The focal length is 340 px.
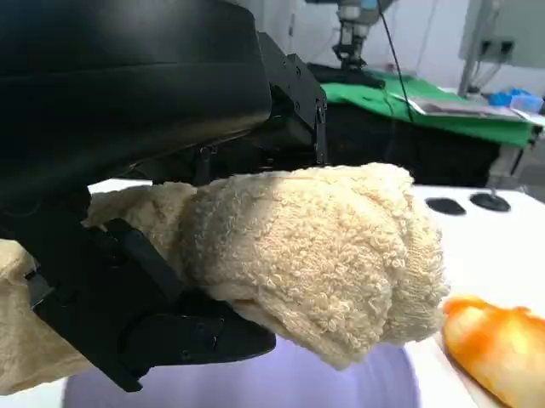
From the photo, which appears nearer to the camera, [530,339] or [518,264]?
[530,339]

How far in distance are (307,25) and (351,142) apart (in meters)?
1.228

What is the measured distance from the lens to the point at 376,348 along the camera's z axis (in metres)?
0.230

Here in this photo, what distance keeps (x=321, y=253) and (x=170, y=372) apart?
0.178m

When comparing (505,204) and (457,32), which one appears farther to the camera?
(457,32)

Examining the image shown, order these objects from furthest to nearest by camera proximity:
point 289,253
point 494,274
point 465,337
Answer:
1. point 494,274
2. point 465,337
3. point 289,253

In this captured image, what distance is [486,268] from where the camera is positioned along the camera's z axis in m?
0.359

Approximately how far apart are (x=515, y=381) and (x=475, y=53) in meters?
1.465

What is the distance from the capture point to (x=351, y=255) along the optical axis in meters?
0.083

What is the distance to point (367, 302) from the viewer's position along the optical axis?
0.277 feet

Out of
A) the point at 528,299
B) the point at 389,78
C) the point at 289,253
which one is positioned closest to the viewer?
the point at 289,253

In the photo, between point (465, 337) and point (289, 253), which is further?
point (465, 337)

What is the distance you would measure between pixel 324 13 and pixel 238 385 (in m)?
1.884

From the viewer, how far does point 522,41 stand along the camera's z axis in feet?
3.796

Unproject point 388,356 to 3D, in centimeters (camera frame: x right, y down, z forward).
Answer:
(7.4, 10.1, 22.2)

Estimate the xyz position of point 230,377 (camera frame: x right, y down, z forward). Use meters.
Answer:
(-0.030, 0.111, 0.213)

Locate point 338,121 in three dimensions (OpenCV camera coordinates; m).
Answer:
(0.144, -0.198, 0.786)

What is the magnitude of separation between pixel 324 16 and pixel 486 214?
157.8cm

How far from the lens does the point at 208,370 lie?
0.711ft

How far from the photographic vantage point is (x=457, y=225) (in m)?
0.449

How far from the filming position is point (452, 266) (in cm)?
35.7

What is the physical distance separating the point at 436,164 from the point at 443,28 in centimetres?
126.3

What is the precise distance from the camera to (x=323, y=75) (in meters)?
1.063
